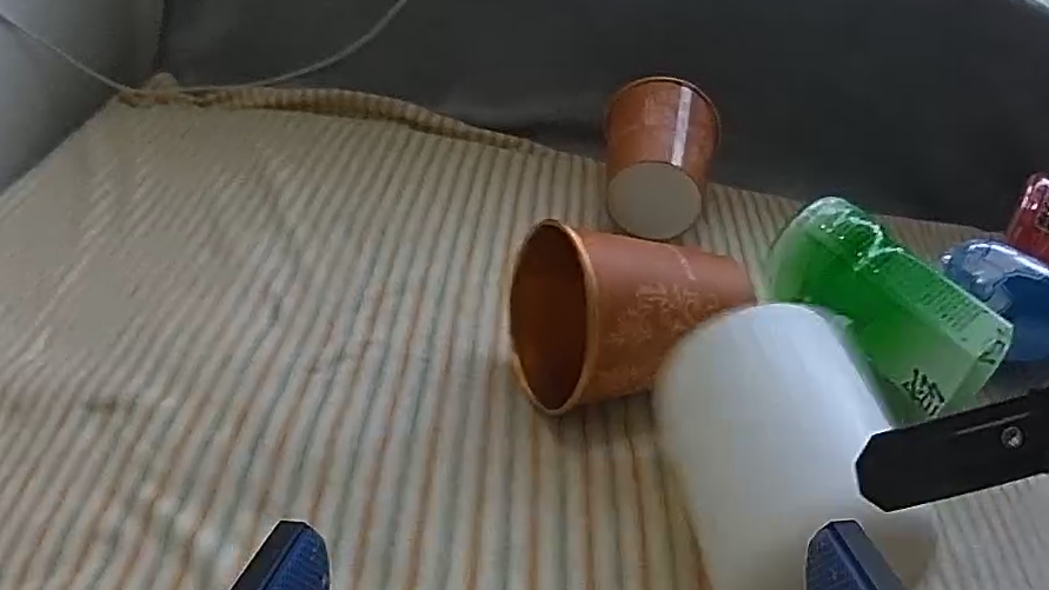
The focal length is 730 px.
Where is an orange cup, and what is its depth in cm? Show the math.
Pixel: (597, 304)
Edges: (611, 397), (642, 241)
Span in the image = sqrt((642 - 611)^2 + (397 - 241)^2) = 159 px
Real span ≈ 5.9 cm
Depth = focal length * real span / span in the image = 730 * 5.9 / 159 = 27.1 cm
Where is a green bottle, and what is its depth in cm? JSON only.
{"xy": [931, 342], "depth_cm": 29.2}
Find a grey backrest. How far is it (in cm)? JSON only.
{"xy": [865, 65], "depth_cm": 48.7}
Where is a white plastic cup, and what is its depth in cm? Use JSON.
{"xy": [768, 405], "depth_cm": 20.7}
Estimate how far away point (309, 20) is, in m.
0.47
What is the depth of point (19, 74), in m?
0.35
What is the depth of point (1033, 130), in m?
0.51
